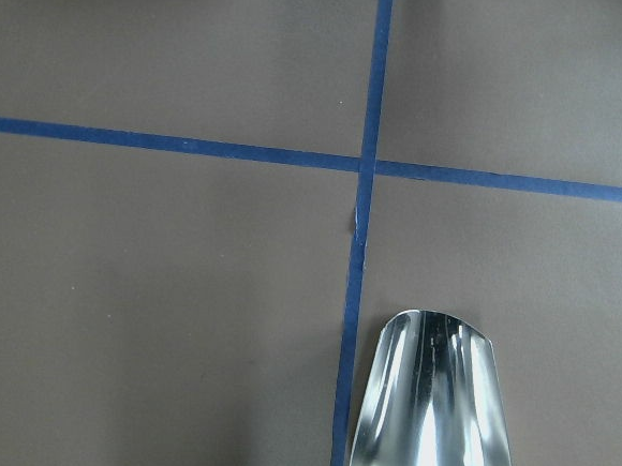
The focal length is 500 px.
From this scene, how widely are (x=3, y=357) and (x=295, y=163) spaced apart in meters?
0.226

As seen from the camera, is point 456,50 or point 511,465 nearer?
point 511,465

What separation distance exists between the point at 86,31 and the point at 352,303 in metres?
0.255

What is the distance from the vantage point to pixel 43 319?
324 millimetres

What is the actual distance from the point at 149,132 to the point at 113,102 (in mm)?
32

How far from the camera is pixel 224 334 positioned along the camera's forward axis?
0.327m

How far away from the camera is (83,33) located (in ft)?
1.096

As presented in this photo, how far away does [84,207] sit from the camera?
32.8cm

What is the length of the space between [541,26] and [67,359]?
39.1 cm

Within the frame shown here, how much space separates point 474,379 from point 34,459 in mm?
284

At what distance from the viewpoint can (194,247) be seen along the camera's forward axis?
0.329 meters

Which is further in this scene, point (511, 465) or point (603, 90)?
point (603, 90)

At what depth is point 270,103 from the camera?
1.097 ft

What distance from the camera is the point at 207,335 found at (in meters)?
0.326

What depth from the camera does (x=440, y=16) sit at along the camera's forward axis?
0.340 meters

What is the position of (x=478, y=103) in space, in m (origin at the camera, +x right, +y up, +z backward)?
(0.115, 0.089, -0.337)

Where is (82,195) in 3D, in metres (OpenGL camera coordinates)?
(-0.150, 0.025, -0.329)

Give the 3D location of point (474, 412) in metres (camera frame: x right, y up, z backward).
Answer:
(0.103, -0.114, -0.312)

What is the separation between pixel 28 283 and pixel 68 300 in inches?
1.10

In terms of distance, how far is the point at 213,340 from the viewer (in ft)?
1.071
